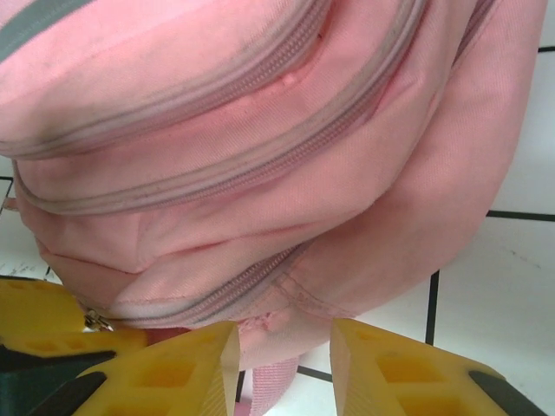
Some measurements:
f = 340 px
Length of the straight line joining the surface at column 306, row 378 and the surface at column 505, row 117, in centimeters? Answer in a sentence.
The surface at column 505, row 117 lies at a distance from the surface at column 306, row 378 of about 16.3 cm.
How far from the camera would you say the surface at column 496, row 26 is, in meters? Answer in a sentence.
Relative to the camera, the surface at column 496, row 26 sits at a depth of 0.142 m.
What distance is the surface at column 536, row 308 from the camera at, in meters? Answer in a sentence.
Relative to the camera, the surface at column 536, row 308 sits at a depth of 0.160 m.
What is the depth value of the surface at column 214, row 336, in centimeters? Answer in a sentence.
The surface at column 214, row 336 has a depth from the camera of 7.9 cm.
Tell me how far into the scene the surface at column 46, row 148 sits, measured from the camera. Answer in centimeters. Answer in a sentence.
The surface at column 46, row 148 lies at roughly 14.3 cm from the camera.
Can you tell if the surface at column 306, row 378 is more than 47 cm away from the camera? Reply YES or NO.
NO
